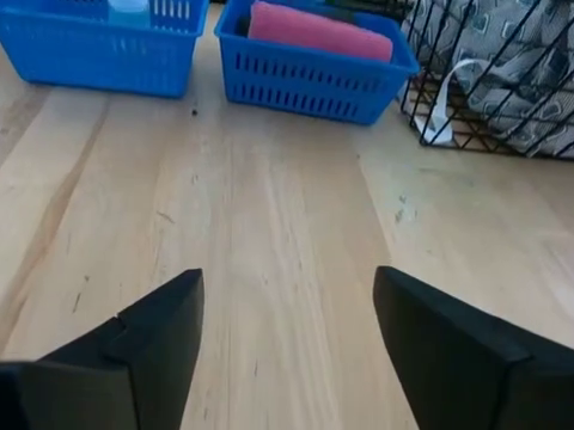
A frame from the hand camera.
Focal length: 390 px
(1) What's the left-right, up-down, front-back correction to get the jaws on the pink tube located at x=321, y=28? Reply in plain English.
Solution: Travel 3.8 centimeters right, 8.6 centimeters up and 21.2 centimeters forward.
